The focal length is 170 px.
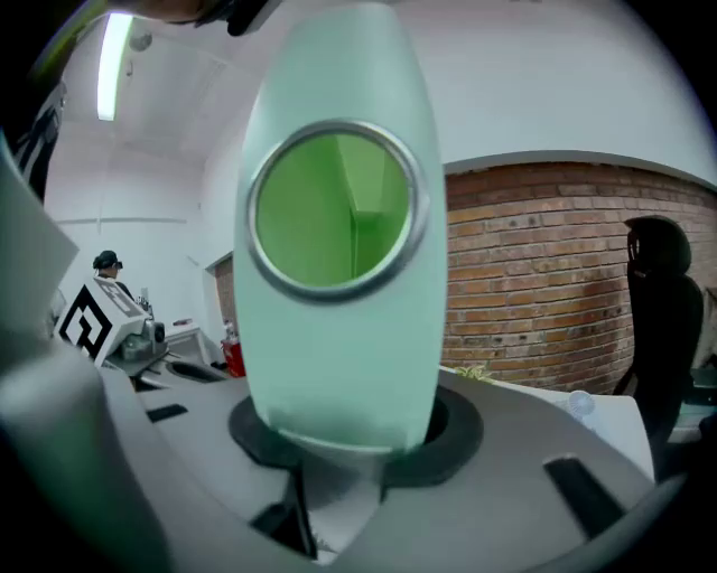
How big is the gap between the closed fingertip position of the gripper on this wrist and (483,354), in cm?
77.5

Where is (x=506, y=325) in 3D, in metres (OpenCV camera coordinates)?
(0.601, 0.178, 0.543)

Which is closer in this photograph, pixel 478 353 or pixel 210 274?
pixel 478 353

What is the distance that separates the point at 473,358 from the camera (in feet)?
2.022

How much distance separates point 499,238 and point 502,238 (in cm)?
1.4

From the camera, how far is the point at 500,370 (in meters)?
0.557

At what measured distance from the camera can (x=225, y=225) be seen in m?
1.308

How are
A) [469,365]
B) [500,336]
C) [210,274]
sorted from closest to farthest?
[500,336]
[469,365]
[210,274]

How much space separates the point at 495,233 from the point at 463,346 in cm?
48.6

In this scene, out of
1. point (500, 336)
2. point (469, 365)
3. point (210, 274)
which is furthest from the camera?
point (210, 274)

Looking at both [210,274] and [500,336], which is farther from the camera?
[210,274]

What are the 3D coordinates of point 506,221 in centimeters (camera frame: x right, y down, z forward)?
(57.7, -23.4, 51.0)

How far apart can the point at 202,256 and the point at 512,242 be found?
301.1cm

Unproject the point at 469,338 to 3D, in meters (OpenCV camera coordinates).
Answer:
(0.474, 0.243, 0.621)

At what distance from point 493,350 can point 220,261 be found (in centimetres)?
236.2

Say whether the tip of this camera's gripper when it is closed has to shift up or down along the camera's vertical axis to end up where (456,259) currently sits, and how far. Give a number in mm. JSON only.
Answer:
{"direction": "up", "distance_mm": 143}

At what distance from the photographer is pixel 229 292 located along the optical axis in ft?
5.611

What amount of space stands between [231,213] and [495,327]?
1.973 meters

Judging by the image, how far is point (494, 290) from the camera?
56.2 cm

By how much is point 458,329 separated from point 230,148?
8.074 feet

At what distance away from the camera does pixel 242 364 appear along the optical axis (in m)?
1.490

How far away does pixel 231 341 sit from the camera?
1.481 metres

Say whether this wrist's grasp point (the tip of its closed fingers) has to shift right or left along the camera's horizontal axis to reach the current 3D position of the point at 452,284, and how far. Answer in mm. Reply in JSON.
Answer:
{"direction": "right", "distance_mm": 394}

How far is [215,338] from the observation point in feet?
6.096

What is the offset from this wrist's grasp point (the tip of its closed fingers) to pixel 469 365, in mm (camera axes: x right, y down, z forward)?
(502, 321, 518)

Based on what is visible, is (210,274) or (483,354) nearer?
(483,354)

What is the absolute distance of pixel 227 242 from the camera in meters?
1.299
